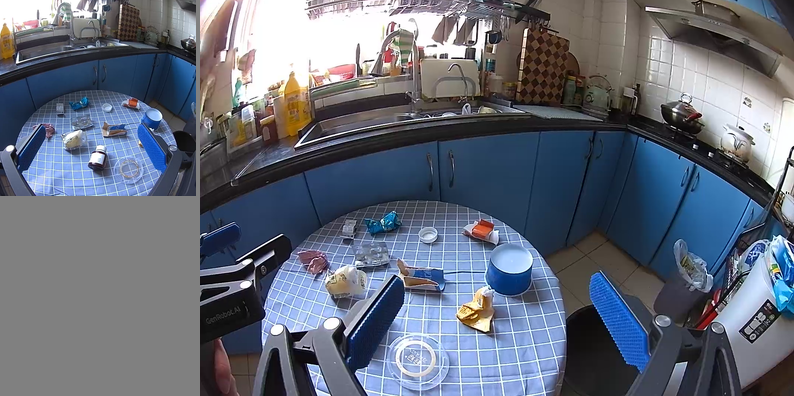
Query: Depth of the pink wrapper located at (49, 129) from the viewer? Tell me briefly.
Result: Its depth is about 13.1 inches.
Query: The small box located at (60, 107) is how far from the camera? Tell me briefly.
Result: Around 16.7 inches.
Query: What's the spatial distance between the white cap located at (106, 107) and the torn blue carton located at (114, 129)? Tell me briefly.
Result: I'd say 4.7 inches.
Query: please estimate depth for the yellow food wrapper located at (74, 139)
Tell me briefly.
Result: 11.5 inches from the camera.
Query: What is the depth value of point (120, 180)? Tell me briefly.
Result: 9.1 inches or so.
